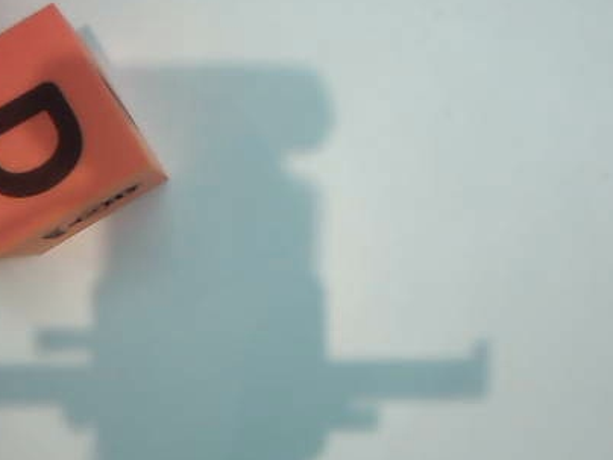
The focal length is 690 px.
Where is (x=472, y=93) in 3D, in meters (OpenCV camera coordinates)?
(0.057, -0.047, 0.249)

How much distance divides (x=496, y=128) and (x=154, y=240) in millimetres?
126

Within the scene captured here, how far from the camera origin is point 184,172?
23.7cm

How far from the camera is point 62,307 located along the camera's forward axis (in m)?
0.232

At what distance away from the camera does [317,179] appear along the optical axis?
242 millimetres

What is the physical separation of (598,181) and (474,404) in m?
0.090

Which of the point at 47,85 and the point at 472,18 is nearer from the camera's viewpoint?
the point at 47,85

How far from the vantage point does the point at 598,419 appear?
0.832 ft

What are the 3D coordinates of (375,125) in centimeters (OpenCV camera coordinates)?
(2.4, -3.6, 24.5)

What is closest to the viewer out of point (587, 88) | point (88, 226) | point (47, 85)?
point (47, 85)

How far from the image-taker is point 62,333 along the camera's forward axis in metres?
0.231

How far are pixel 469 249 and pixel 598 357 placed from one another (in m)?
0.061

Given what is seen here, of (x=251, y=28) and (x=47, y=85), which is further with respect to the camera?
(x=251, y=28)

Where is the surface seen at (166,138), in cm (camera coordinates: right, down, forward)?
(-4.8, -3.1, 23.6)

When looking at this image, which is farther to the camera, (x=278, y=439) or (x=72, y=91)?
(x=278, y=439)

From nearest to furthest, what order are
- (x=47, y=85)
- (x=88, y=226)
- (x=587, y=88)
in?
1. (x=47, y=85)
2. (x=88, y=226)
3. (x=587, y=88)

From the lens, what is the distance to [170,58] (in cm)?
23.7

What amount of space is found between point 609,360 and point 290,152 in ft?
0.445

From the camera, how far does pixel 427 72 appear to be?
0.811 ft

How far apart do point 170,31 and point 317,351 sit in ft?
0.399

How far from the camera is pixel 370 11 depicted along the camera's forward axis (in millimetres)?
245

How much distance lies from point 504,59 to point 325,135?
0.222 feet

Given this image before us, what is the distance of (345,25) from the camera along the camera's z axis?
0.244 metres
